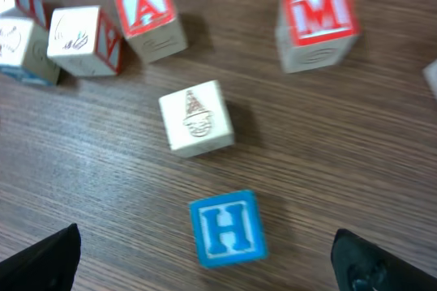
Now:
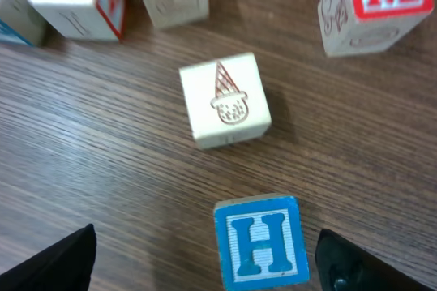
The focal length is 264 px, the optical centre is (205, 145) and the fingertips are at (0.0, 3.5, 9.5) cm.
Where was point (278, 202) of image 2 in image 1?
[238, 195]
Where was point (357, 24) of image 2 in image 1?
[297, 49]
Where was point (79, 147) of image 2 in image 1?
[91, 162]
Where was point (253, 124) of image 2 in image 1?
[217, 135]
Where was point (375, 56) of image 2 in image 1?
[327, 69]
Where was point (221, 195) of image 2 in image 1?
[204, 194]
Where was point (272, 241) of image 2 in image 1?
[234, 226]
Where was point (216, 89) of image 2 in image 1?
[187, 111]
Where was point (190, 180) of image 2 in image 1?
[179, 183]
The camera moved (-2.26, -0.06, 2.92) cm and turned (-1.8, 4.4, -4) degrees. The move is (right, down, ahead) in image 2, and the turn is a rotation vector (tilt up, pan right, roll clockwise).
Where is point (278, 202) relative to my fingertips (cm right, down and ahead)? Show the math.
Match in image 1: (238, 195)
Lens distortion: small
Corrected for the turn = (238, 195) rotated by (1.8, -4.4, 4) degrees = (214, 188)
Shift in x = 214 - 278 = -64 px
Pixels from centre = 214 - 205 = 9 px
Depth = (focal length * move right - pixels from centre * move ahead) / shift = (264 * (-2.26) - 9 * 2.92) / (-64) = (-596.64 - 26.28) / (-64) = -622.92 / (-64) = 9.7 cm
Right of the camera = (x - centre x) * depth / focal length = (278 - 205) * 9.7 / 264 = 2.7 cm
Down from the camera = (y - centre y) * depth / focal length = (202 - 145) * 9.7 / 264 = 2.1 cm
Offset = (right, down, depth) - fingertips = (2.7, 2.1, 9.7) - (0.0, 3.5, 9.5) = (2.7, -1.4, 0.2) cm
Would closing now pinch that exact spot? maybe
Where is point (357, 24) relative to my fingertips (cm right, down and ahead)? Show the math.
Match in image 1: (297, 49)
Lens distortion: small
Corrected for the turn = (297, 49) rotated by (1.8, -4.4, 4) degrees = (282, 48)
Shift in x = 282 - 357 = -75 px
Pixels from centre = 282 - 205 = 77 px
Depth = (focal length * move right - pixels from centre * move ahead) / shift = (264 * (-2.26) - 77 * 2.92) / (-75) = (-596.64 - 224.84) / (-75) = -821.48 / (-75) = 11.0 cm
Right of the camera = (x - centre x) * depth / focal length = (357 - 205) * 11.0 / 264 = 6.3 cm
Down from the camera = (y - centre y) * depth / focal length = (24 - 145) * 11.0 / 264 = -5.0 cm
Offset = (right, down, depth) - fingertips = (6.3, -5.0, 11.0) - (0.0, 3.5, 9.5) = (6.3, -8.5, 1.5) cm
Would closing now pinch that exact spot? no
